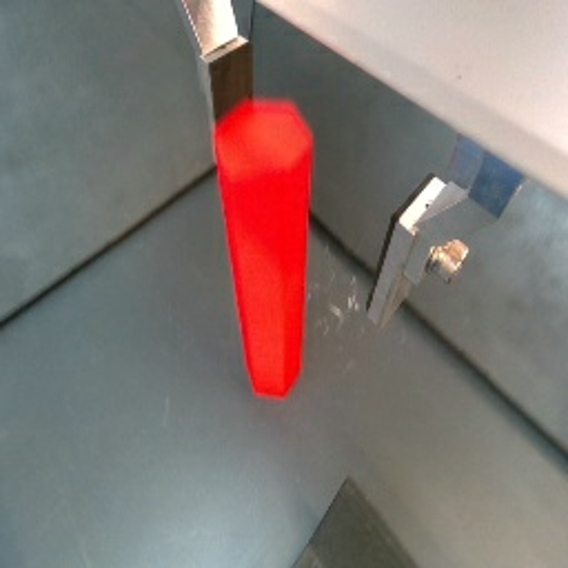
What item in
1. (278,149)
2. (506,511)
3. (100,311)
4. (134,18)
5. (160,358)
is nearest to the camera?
(278,149)

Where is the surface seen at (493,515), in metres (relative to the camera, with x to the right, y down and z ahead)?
(0.132, 0.105, 0.210)

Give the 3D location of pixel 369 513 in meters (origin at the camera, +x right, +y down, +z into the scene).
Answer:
(0.048, 0.088, 0.179)

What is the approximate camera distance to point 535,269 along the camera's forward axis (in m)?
0.229

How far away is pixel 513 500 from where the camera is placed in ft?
0.702

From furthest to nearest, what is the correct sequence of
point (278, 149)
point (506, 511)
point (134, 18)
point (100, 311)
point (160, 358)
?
point (134, 18), point (100, 311), point (160, 358), point (506, 511), point (278, 149)

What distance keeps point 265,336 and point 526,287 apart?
0.179m

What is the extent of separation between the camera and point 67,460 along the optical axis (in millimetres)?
230

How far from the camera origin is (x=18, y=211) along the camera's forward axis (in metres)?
0.277

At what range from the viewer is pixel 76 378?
0.848ft

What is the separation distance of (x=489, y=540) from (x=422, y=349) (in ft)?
0.324

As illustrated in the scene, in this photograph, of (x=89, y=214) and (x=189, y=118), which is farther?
(x=189, y=118)

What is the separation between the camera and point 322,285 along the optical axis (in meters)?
0.295

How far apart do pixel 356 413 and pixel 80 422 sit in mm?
193

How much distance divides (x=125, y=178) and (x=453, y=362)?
301mm

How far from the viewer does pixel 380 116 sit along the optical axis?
0.286 metres

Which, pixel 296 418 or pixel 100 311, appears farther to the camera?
pixel 100 311

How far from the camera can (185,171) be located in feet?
1.136

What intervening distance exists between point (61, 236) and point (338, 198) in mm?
240

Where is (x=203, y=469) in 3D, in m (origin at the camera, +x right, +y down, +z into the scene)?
(-0.049, 0.090, 0.227)

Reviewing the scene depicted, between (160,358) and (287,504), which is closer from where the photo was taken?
(287,504)

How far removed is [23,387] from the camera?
0.255m

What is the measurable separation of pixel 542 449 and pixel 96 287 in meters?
0.348
